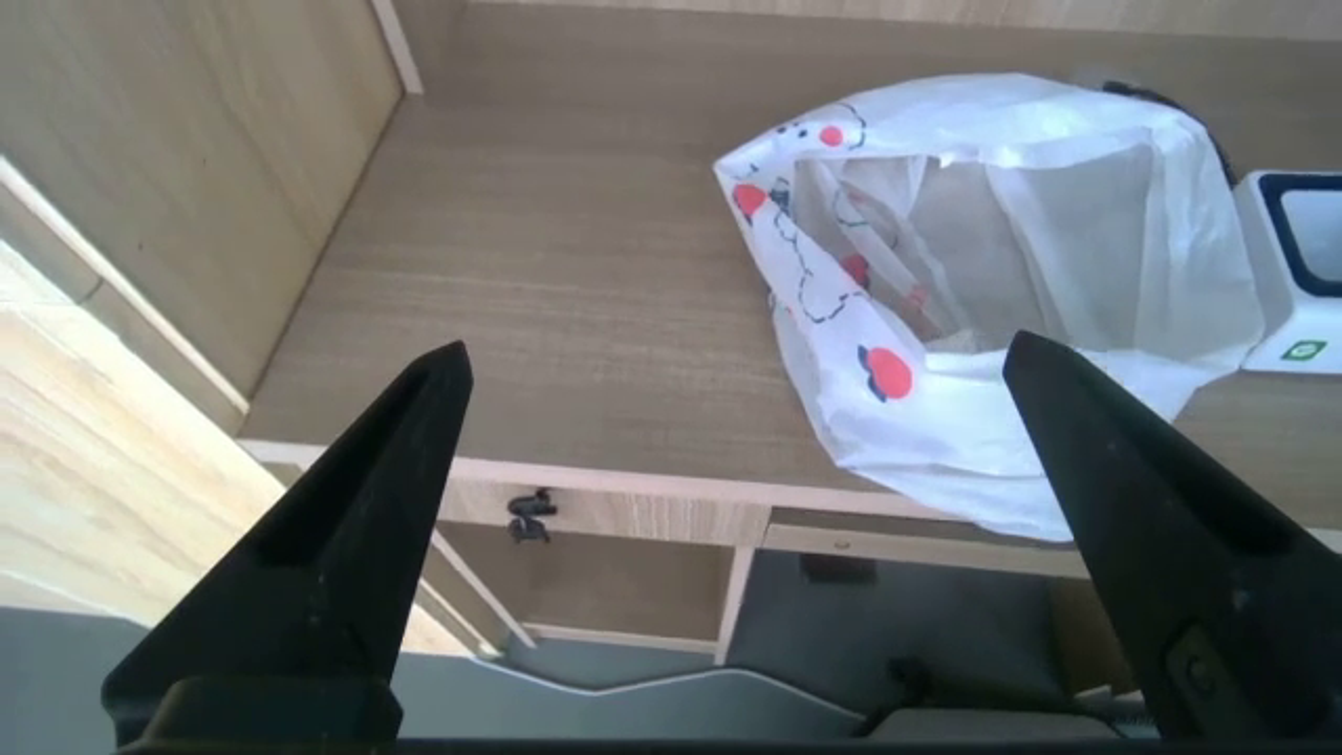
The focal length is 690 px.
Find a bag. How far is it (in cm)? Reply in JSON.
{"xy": [971, 208], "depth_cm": 47.9}
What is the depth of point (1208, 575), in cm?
7.9
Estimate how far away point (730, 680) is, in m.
0.959
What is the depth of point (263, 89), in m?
0.392
